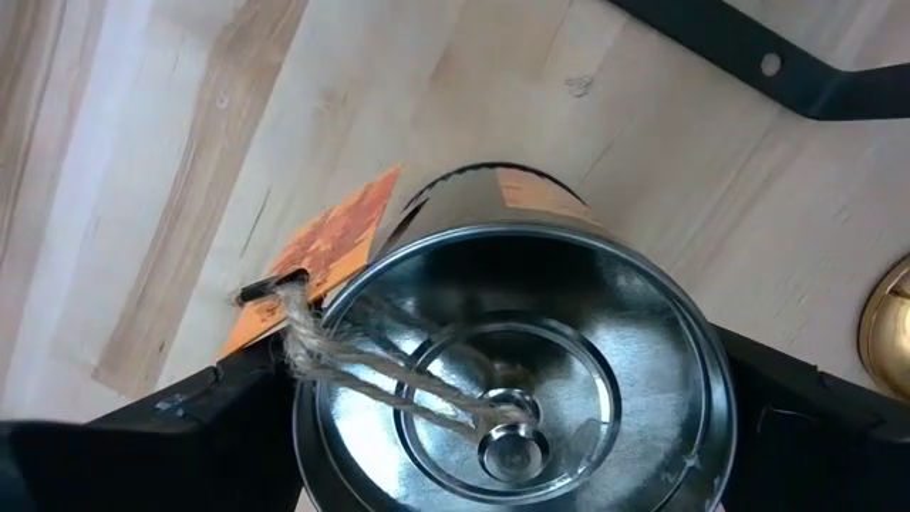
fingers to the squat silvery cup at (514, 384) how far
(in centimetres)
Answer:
The squat silvery cup at (514, 384) is 3.1 cm away.
